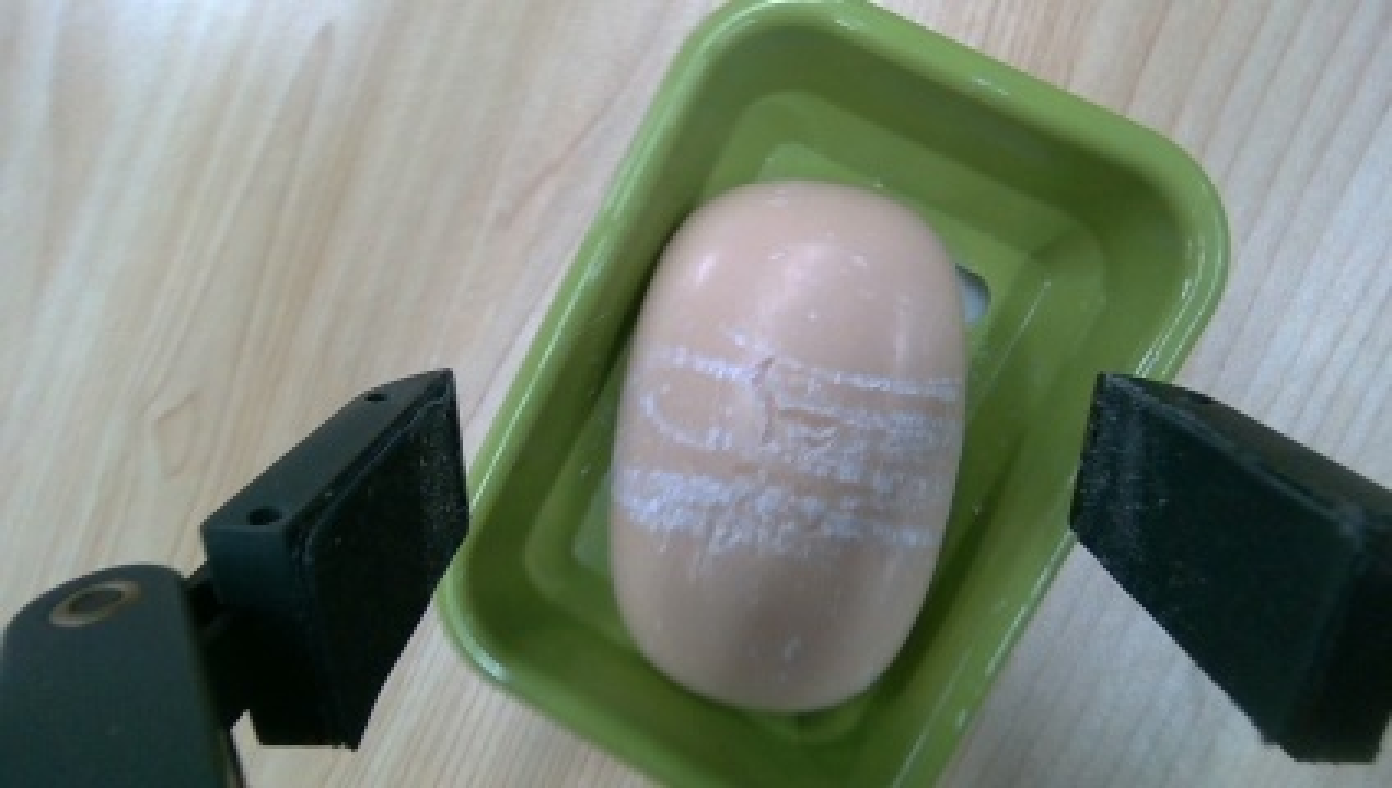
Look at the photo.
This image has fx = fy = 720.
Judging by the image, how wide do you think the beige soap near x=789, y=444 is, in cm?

5.4

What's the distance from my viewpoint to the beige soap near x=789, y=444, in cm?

11.0

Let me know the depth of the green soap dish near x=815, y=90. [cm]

12.1

